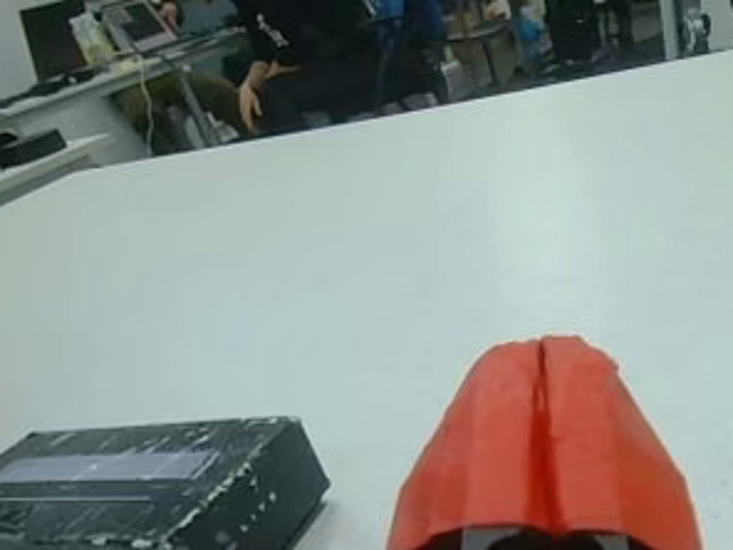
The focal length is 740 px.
The distance of the surface at <694, 298> from the surface at <26, 509> is about 230 millimetres.
From where the picture was taken, the surface at <380, 506> is about 209 millimetres away.
Of the surface at <518, 63> and the surface at <325, 328>, the camera is farther from the surface at <518, 63>.
The distance between the lens and the surface at <340, 214> is 528 millimetres.
From where the picture was taken, the surface at <236, 353> is about 360 millimetres away.
The surface at <26, 509> lies at roughly 221 millimetres from the camera.
Measured from the camera, the surface at <694, 298> is 269 millimetres away.
